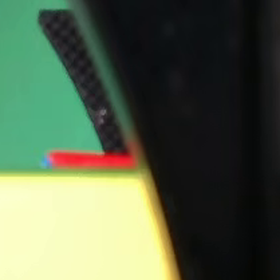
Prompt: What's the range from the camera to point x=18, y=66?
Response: 0.604 metres or so.

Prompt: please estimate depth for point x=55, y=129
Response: 0.551 metres, roughly.

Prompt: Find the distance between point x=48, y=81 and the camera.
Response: I'd say 0.583 metres.

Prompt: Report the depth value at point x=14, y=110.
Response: The depth is 0.578 metres.

